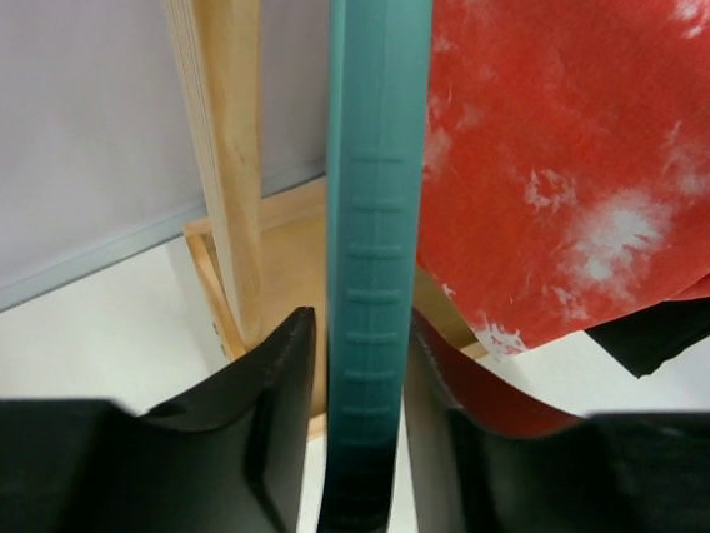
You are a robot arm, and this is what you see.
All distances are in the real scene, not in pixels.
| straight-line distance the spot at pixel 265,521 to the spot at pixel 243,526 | 0.7 centimetres. |
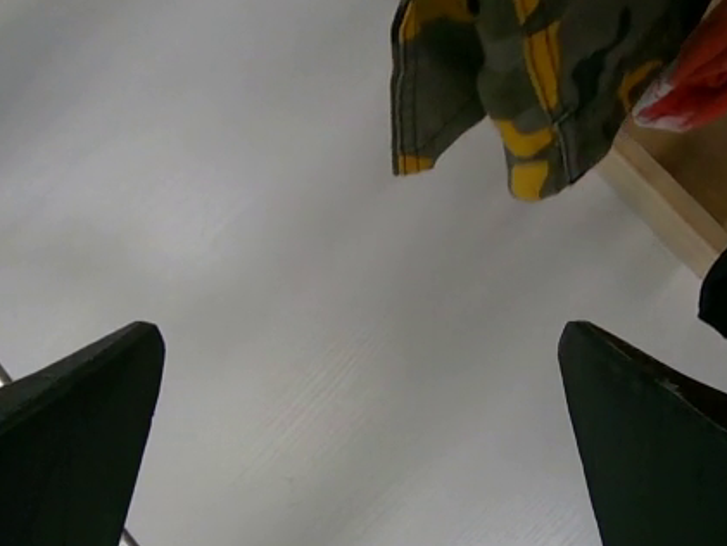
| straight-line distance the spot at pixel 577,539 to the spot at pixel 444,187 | 26.6 centimetres. |
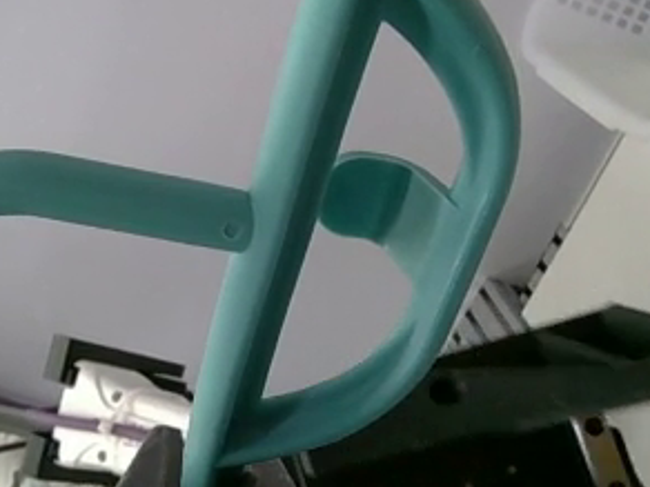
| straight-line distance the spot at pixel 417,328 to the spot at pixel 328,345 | 84.7 centimetres. |
